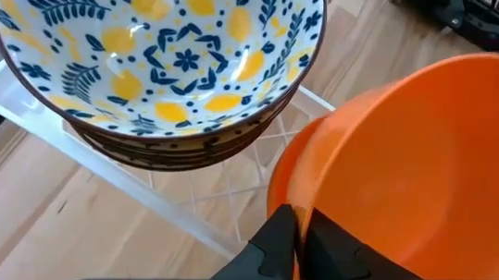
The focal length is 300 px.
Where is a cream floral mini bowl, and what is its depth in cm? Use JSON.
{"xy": [152, 69], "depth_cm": 14.3}
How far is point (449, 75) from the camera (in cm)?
11.8
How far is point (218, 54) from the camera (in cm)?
14.9
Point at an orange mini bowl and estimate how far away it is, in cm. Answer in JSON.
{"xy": [430, 167], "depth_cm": 14.8}
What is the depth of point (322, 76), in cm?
42.3
